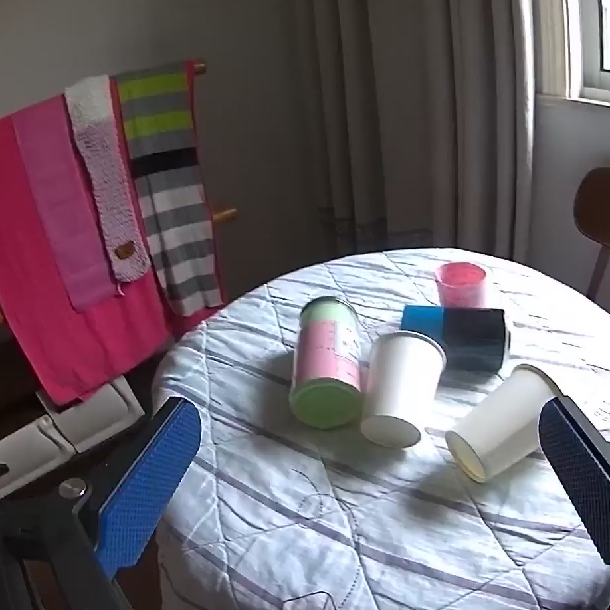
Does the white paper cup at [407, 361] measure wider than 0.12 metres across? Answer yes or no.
no

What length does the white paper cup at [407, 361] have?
Probably 0.103 metres.

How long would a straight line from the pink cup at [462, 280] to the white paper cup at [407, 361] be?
The distance is about 0.161 metres.

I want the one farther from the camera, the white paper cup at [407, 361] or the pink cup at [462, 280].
The pink cup is the farther one.

